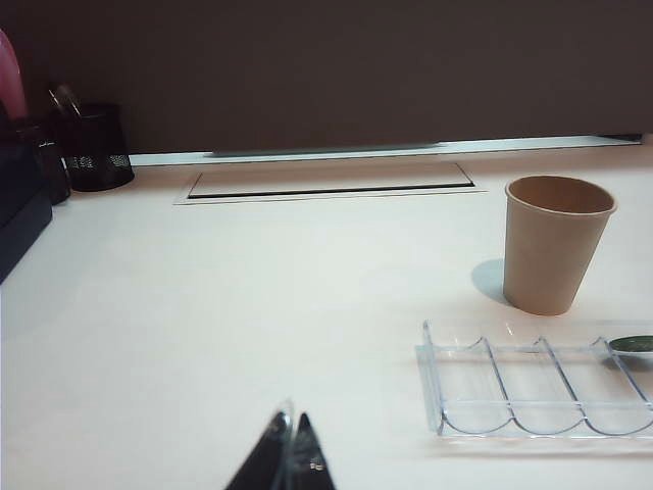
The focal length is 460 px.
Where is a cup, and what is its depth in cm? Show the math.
Pixel: (557, 246)
Opposite edges: (558, 315), (561, 177)
Size in the image = √((561 − 558)² + (315 − 177)²) = 138 px
Real size ≈ 11.0 cm
Distance = focal length × real size / size in the image = 460 × 11.0 / 138 = 36.7 cm
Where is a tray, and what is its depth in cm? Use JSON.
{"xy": [458, 394], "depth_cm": 29.6}
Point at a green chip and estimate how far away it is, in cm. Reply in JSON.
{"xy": [633, 344], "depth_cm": 31.3}
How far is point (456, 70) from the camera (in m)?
0.646
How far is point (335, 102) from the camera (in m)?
0.660
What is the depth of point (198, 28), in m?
0.601
